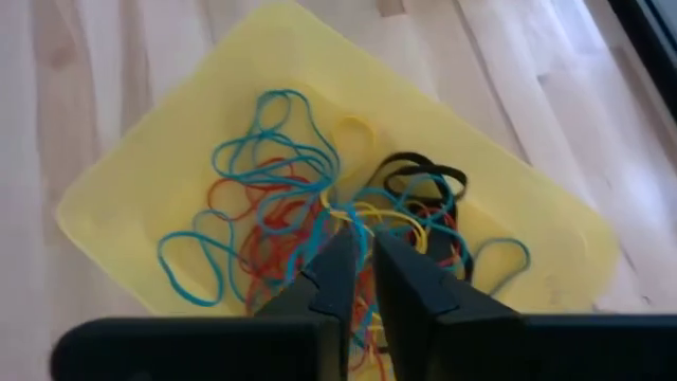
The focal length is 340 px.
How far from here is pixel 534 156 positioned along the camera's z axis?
10.57 inches

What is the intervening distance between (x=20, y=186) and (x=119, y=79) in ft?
0.34

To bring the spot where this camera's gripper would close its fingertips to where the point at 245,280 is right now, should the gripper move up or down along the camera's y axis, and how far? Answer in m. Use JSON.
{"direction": "down", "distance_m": 0.043}

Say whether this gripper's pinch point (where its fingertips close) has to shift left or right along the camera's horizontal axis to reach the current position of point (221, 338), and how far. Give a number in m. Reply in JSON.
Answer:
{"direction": "left", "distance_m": 0.022}

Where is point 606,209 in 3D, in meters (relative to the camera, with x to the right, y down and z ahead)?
(0.206, 0.015, 0.260)

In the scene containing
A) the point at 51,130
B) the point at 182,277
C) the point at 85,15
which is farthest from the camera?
the point at 85,15

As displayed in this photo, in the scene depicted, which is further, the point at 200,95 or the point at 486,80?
the point at 486,80

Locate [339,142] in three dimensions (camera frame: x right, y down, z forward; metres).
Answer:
(0.001, -0.035, 0.262)

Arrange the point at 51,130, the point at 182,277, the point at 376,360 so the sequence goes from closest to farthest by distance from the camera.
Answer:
the point at 376,360
the point at 182,277
the point at 51,130

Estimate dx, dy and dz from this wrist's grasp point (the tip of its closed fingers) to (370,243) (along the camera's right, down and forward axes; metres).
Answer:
(0.011, 0.017, 0.113)

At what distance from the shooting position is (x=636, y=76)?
0.29m

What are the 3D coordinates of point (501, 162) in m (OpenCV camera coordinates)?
(0.127, -0.020, 0.265)

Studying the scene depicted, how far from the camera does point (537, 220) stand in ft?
0.82

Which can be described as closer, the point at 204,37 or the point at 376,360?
the point at 376,360

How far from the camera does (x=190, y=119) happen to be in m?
0.22

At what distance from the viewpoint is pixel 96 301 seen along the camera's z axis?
0.23m

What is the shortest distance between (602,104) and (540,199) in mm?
106

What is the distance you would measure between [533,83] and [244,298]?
283mm

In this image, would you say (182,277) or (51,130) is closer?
(182,277)

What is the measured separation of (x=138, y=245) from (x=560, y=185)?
0.31 metres

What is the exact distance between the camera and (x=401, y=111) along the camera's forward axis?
272 mm

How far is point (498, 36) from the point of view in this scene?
11.65 inches

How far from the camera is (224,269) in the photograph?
233 millimetres

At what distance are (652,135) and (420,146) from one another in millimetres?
193

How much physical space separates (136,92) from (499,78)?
0.29 meters

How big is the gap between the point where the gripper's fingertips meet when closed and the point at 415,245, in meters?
0.12

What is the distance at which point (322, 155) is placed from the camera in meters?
0.26
